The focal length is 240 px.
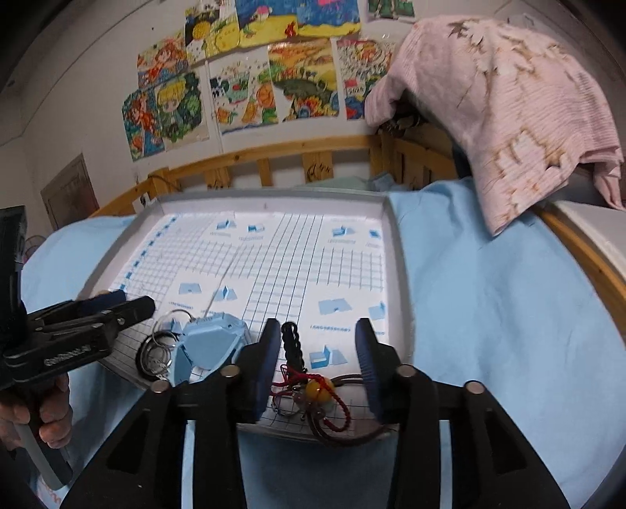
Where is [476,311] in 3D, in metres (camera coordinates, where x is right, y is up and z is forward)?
(0.125, -0.036, 0.154)

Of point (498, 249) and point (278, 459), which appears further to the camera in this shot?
point (498, 249)

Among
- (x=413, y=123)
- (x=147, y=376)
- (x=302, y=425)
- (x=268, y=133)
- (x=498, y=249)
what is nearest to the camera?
(x=302, y=425)

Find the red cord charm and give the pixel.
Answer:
[320,391]

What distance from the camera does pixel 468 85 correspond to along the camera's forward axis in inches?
7.97

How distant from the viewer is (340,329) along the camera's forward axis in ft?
0.61

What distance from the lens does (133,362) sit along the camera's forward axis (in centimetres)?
16.4

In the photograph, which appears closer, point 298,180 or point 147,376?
point 147,376

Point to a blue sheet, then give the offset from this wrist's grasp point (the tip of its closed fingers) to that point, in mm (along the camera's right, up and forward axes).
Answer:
[489, 312], offset (133, 0, 17)

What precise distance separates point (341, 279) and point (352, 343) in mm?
65

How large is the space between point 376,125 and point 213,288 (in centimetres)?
76.4

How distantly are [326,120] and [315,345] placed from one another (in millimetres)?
946

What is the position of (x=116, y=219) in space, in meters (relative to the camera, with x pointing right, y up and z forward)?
(-0.382, 0.087, 0.339)

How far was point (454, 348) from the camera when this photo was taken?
14.2 cm

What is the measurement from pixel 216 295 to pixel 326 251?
12.0cm

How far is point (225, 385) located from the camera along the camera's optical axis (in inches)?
2.57

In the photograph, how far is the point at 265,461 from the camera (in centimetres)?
10.8

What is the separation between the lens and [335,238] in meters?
0.26

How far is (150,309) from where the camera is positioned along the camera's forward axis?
0.16 meters
